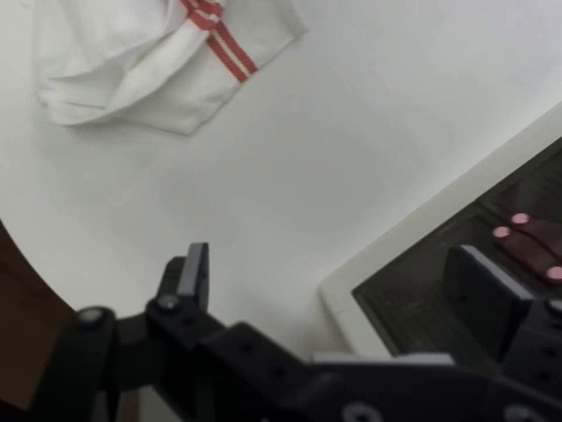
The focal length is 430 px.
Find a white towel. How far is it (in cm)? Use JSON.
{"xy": [148, 68], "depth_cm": 37.5}
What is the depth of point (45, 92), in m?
0.40
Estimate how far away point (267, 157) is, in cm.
49.5
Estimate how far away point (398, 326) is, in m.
0.48
